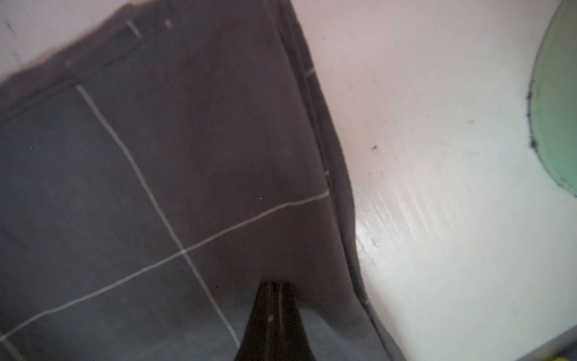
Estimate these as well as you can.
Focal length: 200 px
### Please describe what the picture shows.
The picture shows a dark grey fabric with a pale line pattern lying on a white surface, with a rounded green object partly visible at the right edge and a dark gripper tip at the bottom.

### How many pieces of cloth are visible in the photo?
One piece.

### What's the distance to the surface at 443,21 from the camera position? A rough figure will do.
It's about 0.08 m away.

### What's the depth of the cloth at 156,156 in this frame? A rough figure will do.
Roughly 0.08 m from the viewpoint.

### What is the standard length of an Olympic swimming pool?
An Olympic swimming pool is 50 metres long.

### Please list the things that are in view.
A dark grey cloth with thin pale lines, a white surface, part of a rounded green object and a dark gripper tip are in view.

### how about the surface at 141,165, is it farther than 0.15 m from the camera
No.

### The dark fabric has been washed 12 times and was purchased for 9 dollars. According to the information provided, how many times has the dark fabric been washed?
The dark fabric has been washed 12 times.

